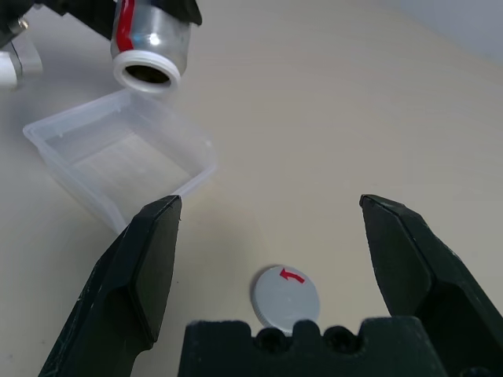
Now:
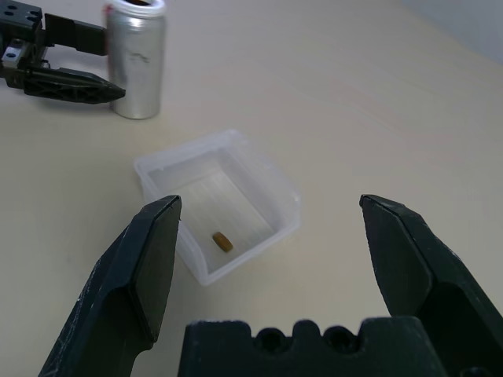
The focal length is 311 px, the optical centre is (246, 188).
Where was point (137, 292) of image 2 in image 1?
on the gripper
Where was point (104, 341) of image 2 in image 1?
on the gripper
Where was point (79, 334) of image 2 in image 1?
on the gripper
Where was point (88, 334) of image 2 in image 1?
on the gripper
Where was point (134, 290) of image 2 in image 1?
on the gripper
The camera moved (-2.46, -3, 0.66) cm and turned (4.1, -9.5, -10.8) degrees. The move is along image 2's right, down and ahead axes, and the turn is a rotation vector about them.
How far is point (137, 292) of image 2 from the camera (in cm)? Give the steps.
Match in image 1: it moves with the camera, so can't triangulate
Estimated depth ≈ 7.7 cm
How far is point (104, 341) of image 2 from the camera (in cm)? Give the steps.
Match in image 1: it moves with the camera, so can't triangulate
Estimated depth ≈ 6.8 cm
